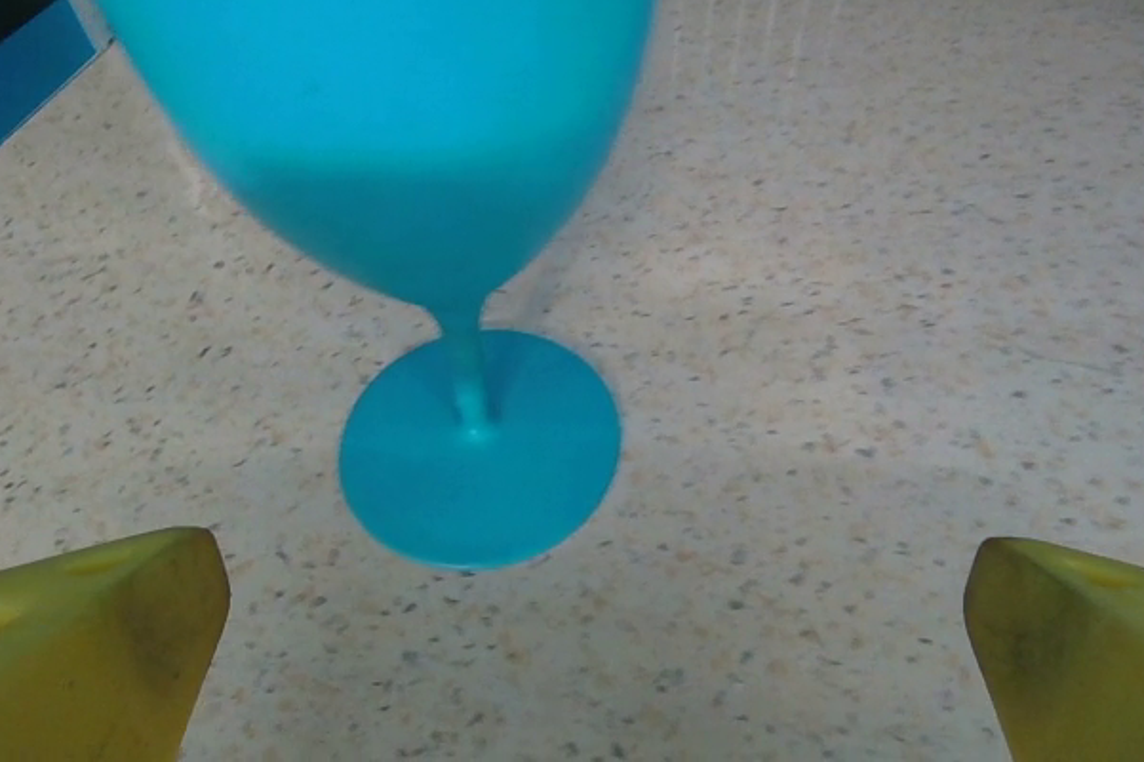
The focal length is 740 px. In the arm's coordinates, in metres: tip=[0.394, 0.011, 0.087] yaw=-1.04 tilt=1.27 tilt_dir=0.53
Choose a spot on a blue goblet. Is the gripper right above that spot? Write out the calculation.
Blue goblet: pixel (389, 39)
Going straight down, the gripper lands at: (591, 753)
Gap right in the image ≈ -0.022 m
Gap up in the image ≈ 0.032 m
Image right, in the arm's axes = (cos(yaw), sin(yaw)) = (cos(-1.04), sin(-1.04)) = (0.506, -0.862)
Image up, in the arm's axes = (-sin(yaw), cos(yaw)) = (0.862, 0.506)
Move = gap right × image right + gap up × image up = -0.022 × (0.506, -0.862) + 0.032 × (0.862, 0.506) = (0.016, 0.035) m
Target = tip + move = (0.394, 0.011) + (0.016, 0.035) = (0.410, 0.046) m
Length of the move = √(0.016² + 0.035²) = 0.038 m
Lined up (within 0.02 m)? 0.038 ≥ 0.02, so no
